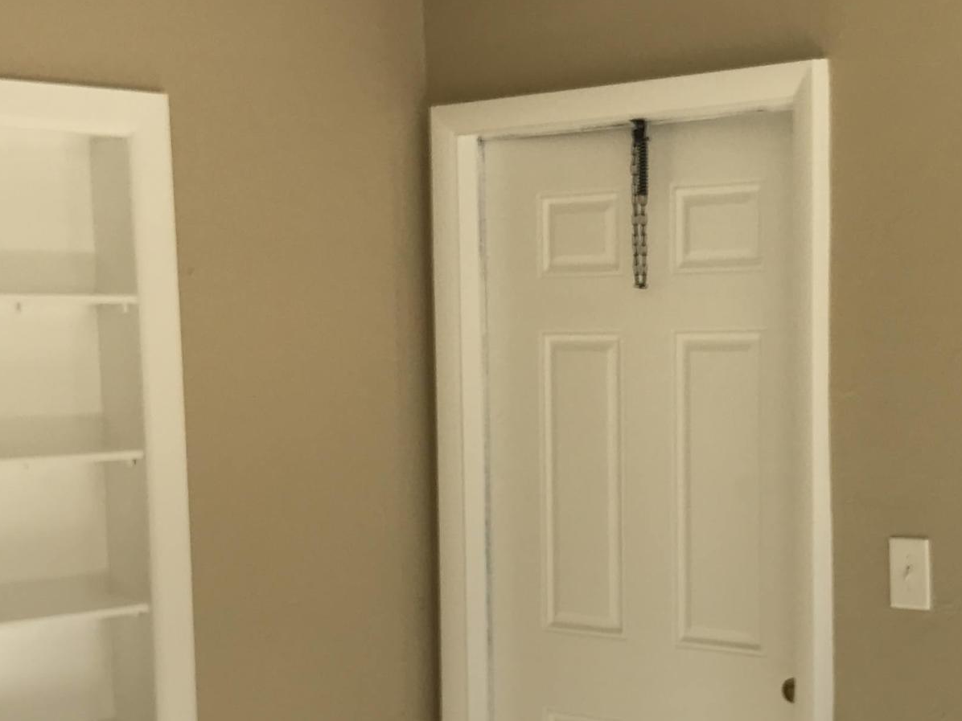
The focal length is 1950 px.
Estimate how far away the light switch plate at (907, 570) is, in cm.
346.6
